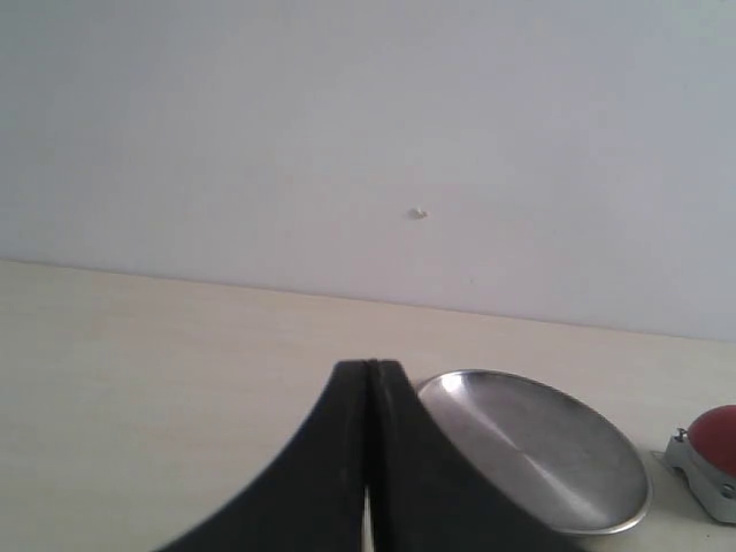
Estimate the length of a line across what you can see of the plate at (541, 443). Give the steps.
Actual size ~ 20.0 cm
Edge pixels: (441, 374), (640, 519)
Apparent size = sqrt((640 - 441)**2 + (519 - 374)**2) = 246 px
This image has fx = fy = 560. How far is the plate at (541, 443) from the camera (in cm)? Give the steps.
Distance = focal length * actual size / apparent size = 560 * 20.0 / 246 = 45.5 cm
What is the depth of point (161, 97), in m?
0.631
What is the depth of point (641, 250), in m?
0.746
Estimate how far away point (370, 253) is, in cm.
71.9
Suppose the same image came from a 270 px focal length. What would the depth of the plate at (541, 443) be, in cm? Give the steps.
Distance = focal length * actual size / apparent size = 270 * 20.0 / 246 = 22.0 cm
